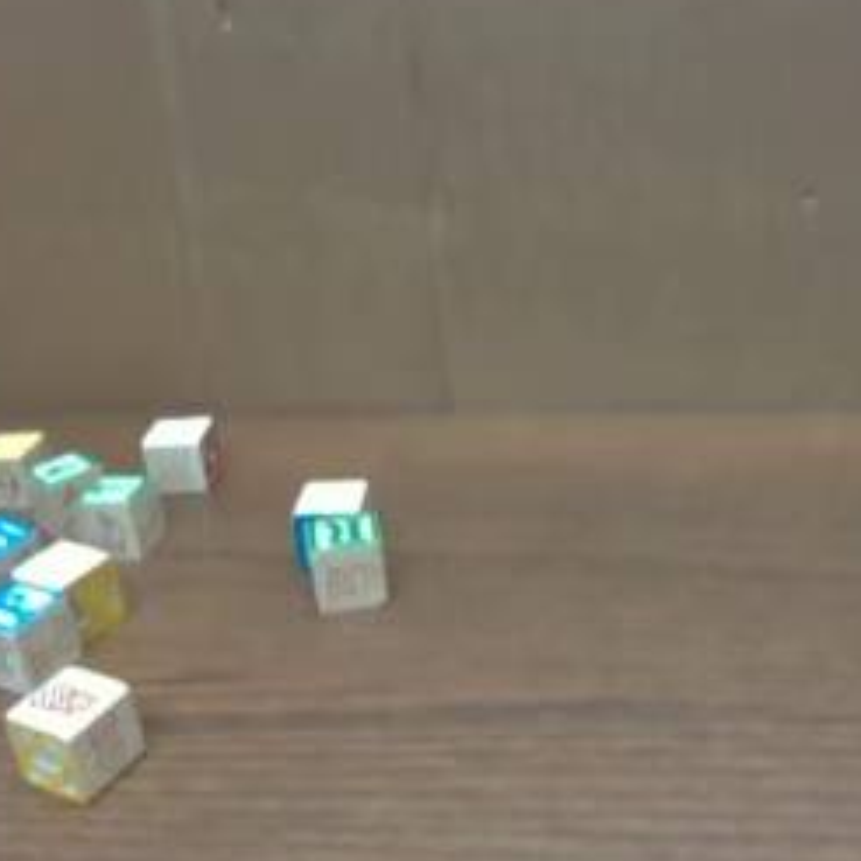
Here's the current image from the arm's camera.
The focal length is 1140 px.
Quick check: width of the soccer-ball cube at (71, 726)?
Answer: 0.046 m.
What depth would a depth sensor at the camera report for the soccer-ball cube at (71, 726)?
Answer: 0.376 m.
